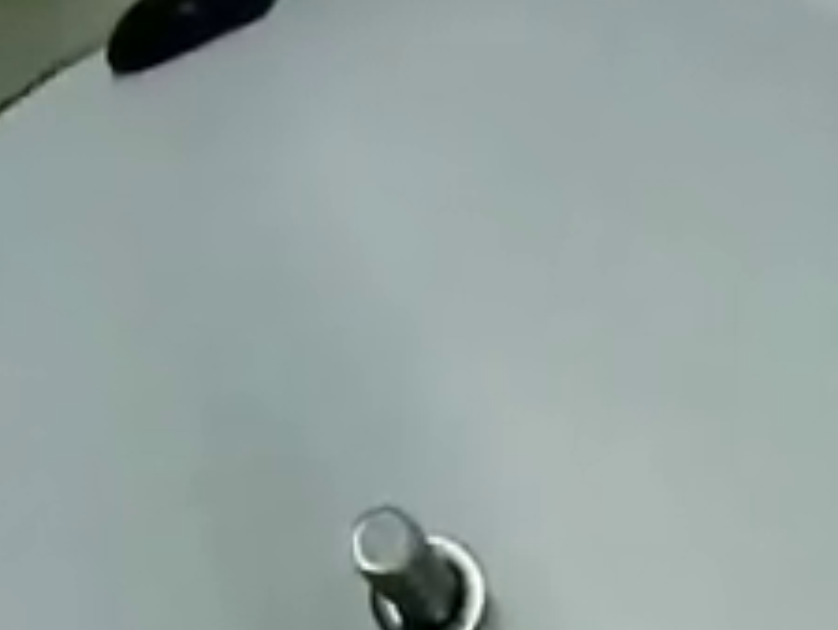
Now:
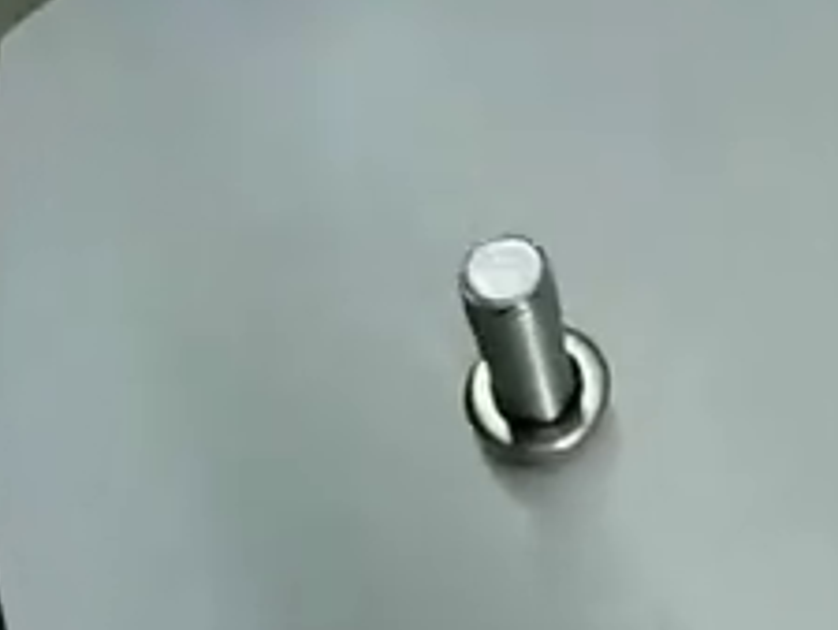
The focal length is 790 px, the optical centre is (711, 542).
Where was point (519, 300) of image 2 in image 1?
[396, 568]
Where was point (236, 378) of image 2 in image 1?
[186, 553]
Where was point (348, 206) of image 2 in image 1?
[273, 390]
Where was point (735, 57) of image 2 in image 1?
[621, 231]
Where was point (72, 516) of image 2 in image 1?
out of view
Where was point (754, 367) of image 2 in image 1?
[619, 557]
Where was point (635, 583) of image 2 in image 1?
out of view
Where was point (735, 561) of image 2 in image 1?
out of view
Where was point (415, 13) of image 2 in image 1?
[332, 175]
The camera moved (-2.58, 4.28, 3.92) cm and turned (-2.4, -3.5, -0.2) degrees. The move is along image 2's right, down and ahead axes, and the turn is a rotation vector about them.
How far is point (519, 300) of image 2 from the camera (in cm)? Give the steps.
Same point in image 1: (396, 568)
Lens distortion: too large to triangulate
Depth ≈ 14.3 cm
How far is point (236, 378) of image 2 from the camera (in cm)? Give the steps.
Same point in image 1: (186, 553)
Lens distortion: too large to triangulate
Depth ≈ 20.3 cm
